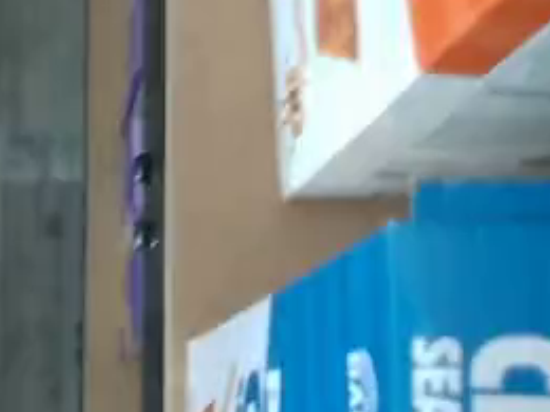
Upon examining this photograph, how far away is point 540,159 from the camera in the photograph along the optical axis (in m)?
0.293

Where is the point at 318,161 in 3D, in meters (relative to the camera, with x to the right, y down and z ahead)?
(0.010, -0.010, 0.302)

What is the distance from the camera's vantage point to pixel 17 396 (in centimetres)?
103.1

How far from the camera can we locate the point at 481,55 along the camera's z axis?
0.207 m

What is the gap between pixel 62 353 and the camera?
1043 mm

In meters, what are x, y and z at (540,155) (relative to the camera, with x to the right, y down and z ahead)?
(0.060, -0.011, 0.288)

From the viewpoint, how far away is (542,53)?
0.674 feet

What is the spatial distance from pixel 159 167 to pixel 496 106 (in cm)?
15.1

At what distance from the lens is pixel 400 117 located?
249mm

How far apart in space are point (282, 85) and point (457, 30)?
0.140 meters

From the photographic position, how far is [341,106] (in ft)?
0.899

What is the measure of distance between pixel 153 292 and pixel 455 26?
206 mm

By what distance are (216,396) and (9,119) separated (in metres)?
0.831

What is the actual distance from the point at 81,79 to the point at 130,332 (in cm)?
27.8

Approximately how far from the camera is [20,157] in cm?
106.6

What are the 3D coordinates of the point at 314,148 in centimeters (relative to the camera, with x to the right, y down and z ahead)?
(0.9, -1.4, 30.3)

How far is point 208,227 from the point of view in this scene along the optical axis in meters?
0.340
